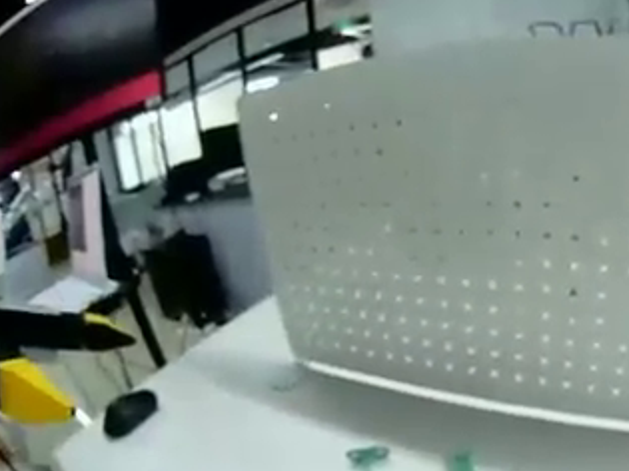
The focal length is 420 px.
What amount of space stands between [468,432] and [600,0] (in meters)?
2.730

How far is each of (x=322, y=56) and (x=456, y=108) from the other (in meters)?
3.853

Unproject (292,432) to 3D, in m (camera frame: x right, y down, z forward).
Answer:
(-0.035, 0.222, 0.452)

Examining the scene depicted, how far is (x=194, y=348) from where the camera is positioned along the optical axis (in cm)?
71.5

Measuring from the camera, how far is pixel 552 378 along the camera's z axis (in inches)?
13.53

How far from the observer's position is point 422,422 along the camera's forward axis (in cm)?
41.2

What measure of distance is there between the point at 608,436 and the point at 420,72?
39.2 centimetres

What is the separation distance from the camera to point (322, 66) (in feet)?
12.699

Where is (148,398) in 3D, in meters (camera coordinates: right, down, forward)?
(-0.255, 0.220, 0.555)

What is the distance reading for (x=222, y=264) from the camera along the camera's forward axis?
272.3 cm

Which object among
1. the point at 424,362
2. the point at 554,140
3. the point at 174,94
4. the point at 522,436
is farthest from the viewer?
the point at 174,94

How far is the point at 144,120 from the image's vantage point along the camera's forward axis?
16.621 feet

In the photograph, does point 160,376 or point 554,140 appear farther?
point 160,376

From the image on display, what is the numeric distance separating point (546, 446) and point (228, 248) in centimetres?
244.4

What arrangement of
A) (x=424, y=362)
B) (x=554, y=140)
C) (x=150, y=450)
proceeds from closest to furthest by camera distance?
(x=554, y=140) → (x=424, y=362) → (x=150, y=450)

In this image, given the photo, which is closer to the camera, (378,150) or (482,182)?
(482,182)

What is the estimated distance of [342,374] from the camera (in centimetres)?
53.8

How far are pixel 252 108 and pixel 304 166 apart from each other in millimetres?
102

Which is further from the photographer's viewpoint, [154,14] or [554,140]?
[154,14]

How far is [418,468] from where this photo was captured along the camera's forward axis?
35.2 centimetres

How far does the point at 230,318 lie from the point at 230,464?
2.487m

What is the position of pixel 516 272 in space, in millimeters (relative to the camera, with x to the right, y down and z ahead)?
(175, 30, 339)

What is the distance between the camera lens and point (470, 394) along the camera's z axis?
1.357ft
